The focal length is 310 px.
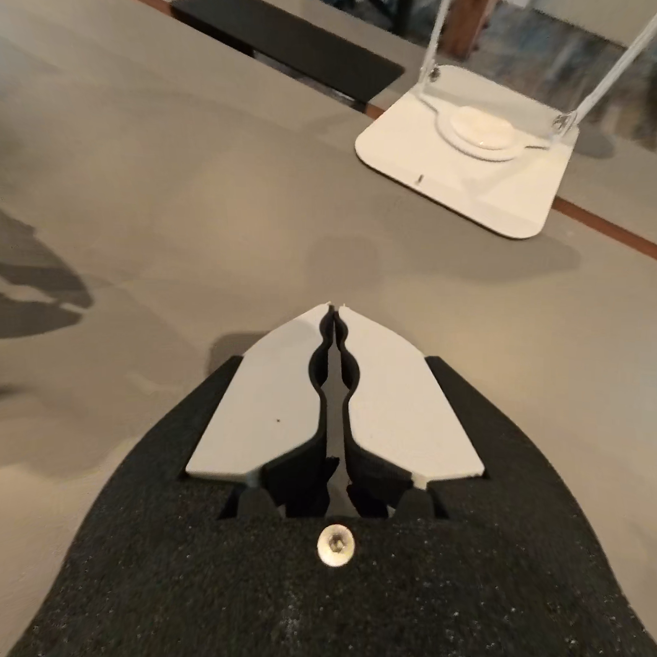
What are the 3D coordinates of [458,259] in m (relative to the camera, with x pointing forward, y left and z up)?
(0.219, -0.094, 0.049)

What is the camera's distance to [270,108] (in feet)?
0.92

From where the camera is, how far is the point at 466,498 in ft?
0.19

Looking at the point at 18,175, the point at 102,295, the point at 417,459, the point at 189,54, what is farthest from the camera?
the point at 189,54

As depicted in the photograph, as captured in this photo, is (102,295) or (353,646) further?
(102,295)

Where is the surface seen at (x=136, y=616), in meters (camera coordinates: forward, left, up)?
(0.041, 0.026, -0.039)

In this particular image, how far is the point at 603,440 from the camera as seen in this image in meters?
0.17

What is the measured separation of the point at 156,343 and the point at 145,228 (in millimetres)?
83

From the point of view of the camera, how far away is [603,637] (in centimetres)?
3.8

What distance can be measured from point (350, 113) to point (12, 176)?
0.857 ft

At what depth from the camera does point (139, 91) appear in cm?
26.8

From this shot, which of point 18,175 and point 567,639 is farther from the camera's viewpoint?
point 18,175

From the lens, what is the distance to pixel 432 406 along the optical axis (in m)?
0.08

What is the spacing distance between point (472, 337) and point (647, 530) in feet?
0.41

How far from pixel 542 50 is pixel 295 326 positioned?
10.490 ft

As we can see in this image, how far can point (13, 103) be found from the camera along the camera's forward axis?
9.54 inches

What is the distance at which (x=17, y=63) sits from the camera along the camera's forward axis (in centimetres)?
26.5

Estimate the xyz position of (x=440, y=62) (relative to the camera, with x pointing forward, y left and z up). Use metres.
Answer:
(0.364, -0.133, 0.313)

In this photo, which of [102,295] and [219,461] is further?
[102,295]

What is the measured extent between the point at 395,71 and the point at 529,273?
0.902 feet

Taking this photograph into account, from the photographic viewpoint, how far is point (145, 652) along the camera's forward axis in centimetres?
3.8

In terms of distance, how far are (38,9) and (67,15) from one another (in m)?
0.03

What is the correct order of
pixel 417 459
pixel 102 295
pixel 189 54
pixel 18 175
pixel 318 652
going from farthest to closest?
pixel 189 54
pixel 18 175
pixel 102 295
pixel 417 459
pixel 318 652
